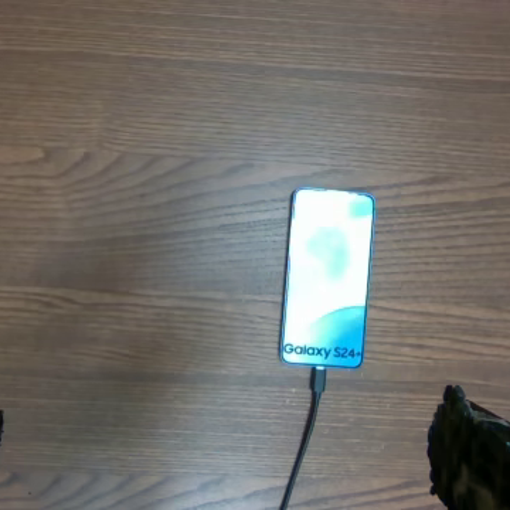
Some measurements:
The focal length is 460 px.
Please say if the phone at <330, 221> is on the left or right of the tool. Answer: right
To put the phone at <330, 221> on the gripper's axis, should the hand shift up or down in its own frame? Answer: down
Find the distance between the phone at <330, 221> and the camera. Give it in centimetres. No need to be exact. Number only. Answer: 41
